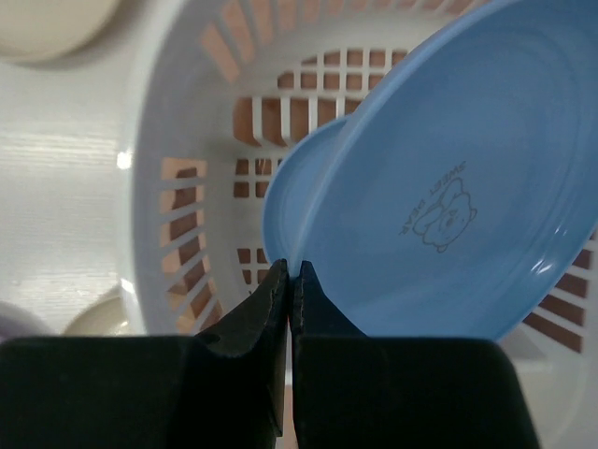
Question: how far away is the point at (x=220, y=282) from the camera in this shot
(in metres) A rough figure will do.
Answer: 0.35

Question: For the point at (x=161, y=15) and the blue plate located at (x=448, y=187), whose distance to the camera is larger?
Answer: point at (x=161, y=15)

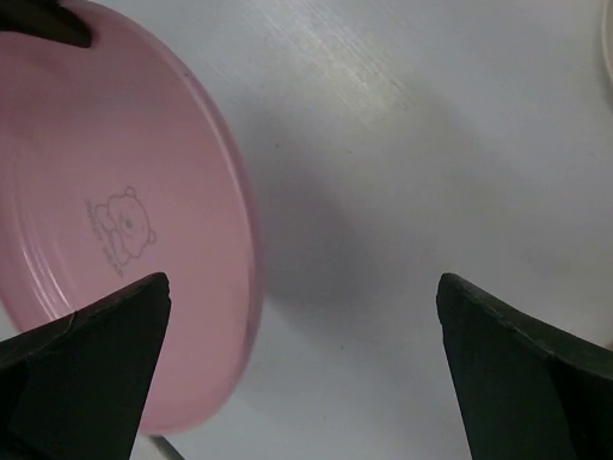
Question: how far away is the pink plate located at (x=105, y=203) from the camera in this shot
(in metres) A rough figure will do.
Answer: 0.24

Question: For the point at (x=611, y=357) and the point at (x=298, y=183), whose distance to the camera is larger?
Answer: point at (x=298, y=183)

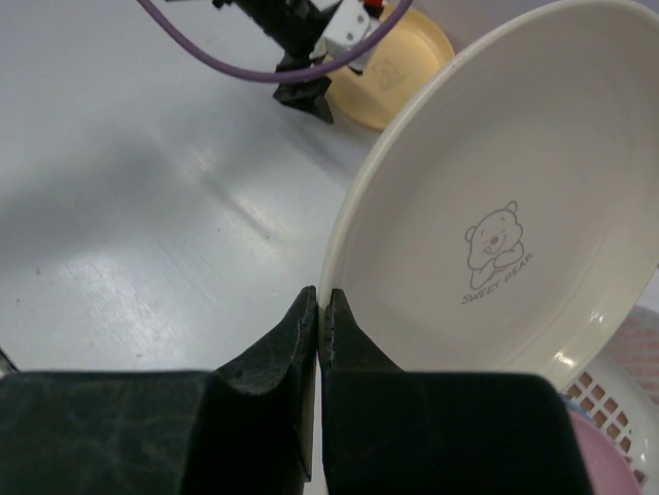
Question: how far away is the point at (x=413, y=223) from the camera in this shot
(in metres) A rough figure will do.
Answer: 0.15

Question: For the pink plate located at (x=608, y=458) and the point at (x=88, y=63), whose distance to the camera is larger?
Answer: point at (x=88, y=63)

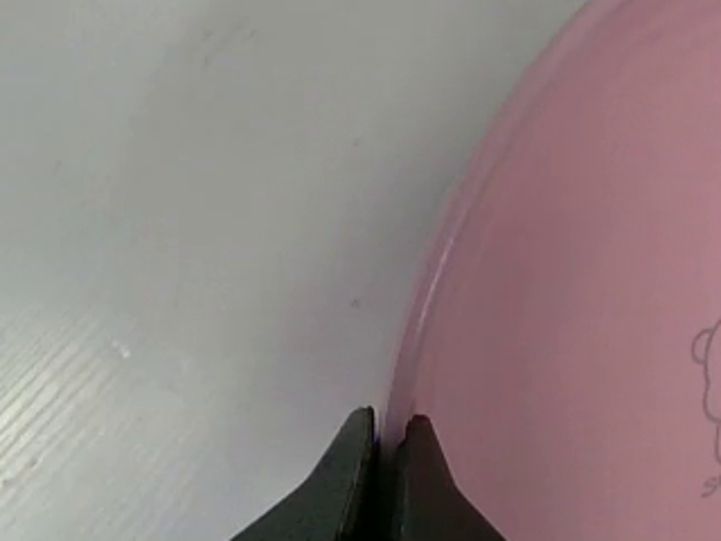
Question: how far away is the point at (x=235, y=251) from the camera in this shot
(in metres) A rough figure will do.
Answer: 0.35

